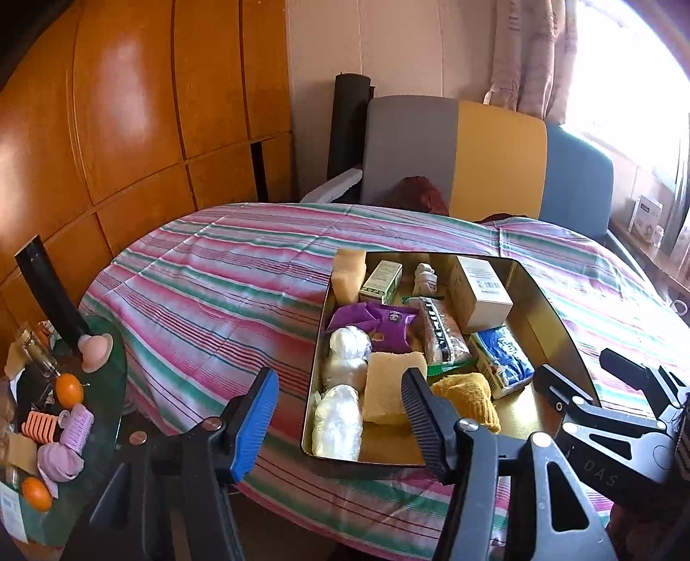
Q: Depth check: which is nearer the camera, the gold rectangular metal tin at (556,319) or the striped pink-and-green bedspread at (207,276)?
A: The gold rectangular metal tin.
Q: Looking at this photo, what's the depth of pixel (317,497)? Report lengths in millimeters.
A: 176 mm.
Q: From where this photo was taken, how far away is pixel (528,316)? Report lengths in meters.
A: 0.300 m.
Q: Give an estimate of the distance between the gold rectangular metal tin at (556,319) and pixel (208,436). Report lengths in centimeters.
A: 34.6 cm.
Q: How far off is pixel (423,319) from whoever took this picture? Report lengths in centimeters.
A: 27.8 cm.
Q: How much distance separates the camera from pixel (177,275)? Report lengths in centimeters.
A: 44.0 cm.
